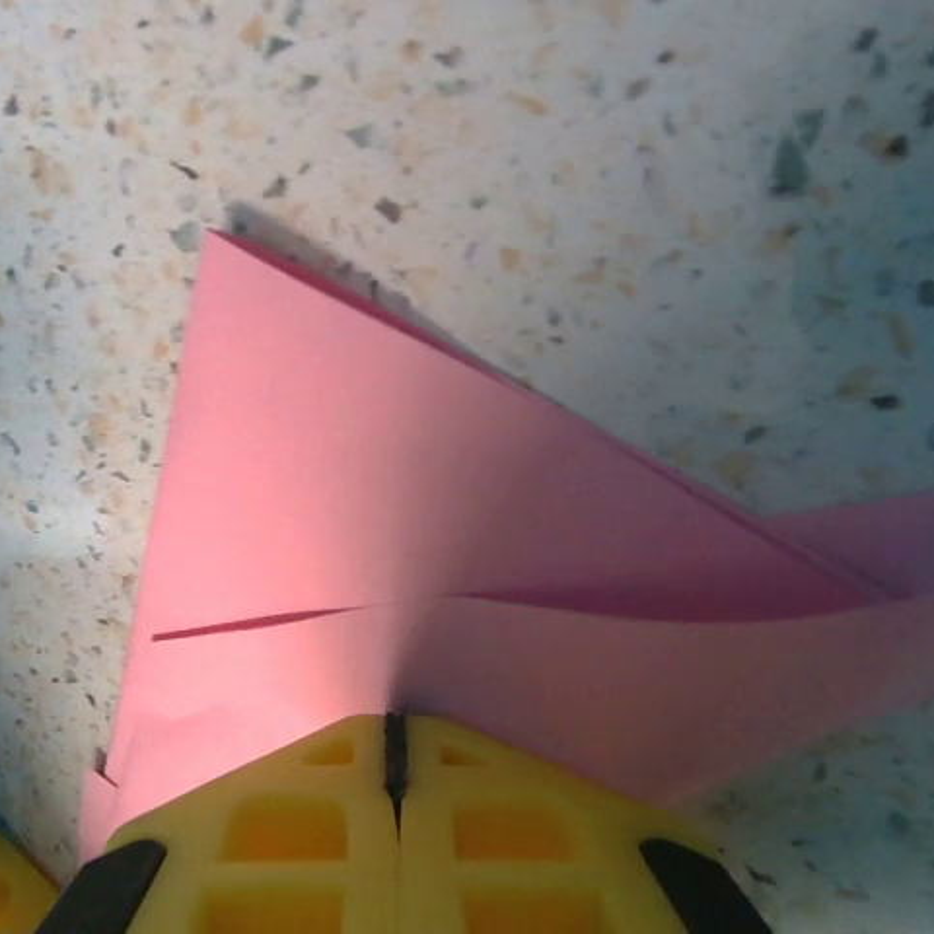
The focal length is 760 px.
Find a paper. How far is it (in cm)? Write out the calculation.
Position in the image: (359, 481)
Opposite edges: (149, 542), (902, 704)
Apparent span = √((902 - 149)² + (704 - 542)²) = 770 px
Real span ≈ 9.0 cm
Distance from the camera = focal length × real span / apparent span = 760 × 9.0 / 770 = 8.9 cm
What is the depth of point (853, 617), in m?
0.062
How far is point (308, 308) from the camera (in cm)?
8.1
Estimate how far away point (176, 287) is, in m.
0.092
